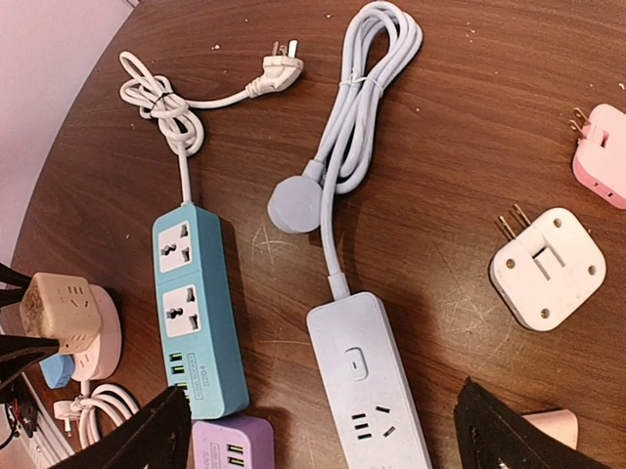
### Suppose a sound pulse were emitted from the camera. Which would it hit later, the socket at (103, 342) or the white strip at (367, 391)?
the socket

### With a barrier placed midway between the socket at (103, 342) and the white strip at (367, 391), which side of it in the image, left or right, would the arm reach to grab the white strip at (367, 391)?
right

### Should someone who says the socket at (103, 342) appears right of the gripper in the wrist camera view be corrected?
yes

